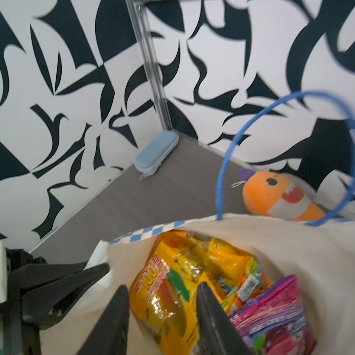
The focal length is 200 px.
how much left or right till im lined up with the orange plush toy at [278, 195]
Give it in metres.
Something like 0.221 m right.
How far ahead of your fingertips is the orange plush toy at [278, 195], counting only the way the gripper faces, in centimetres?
About 28.1 cm along the axis.
